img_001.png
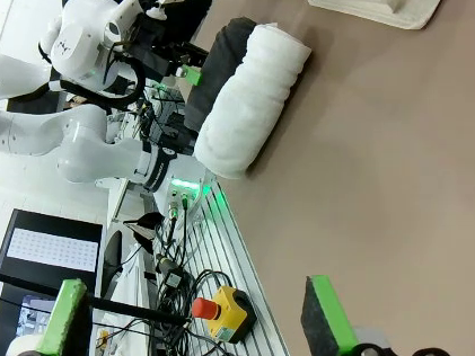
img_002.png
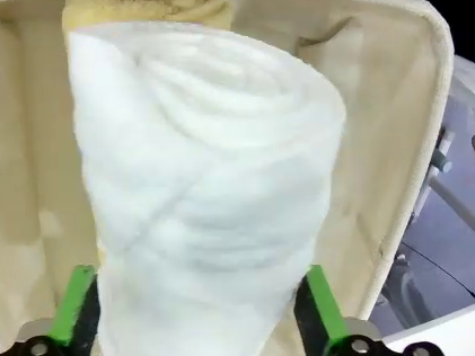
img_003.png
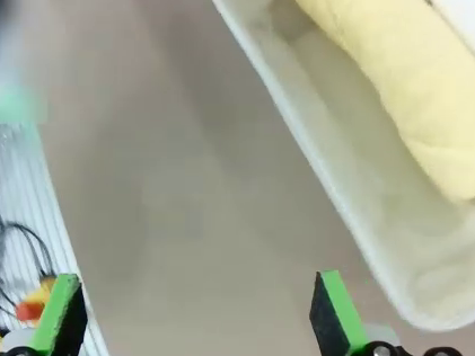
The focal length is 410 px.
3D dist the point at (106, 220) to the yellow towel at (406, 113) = 34.1 cm
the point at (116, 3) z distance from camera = 48.3 cm
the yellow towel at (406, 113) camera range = 25.4 cm
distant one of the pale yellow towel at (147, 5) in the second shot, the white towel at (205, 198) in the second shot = the pale yellow towel
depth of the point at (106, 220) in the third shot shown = 45.0 cm
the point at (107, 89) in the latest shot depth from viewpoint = 47.1 cm
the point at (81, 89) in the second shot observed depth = 11.0 cm
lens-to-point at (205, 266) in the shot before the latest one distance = 12.3 cm
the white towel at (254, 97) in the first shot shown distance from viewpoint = 51.0 cm
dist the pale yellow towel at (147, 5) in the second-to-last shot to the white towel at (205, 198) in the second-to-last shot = 8.5 cm
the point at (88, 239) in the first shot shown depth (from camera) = 140.6 cm
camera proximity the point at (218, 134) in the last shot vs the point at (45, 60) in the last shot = the point at (218, 134) in the last shot
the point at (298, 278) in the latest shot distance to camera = 34.2 cm
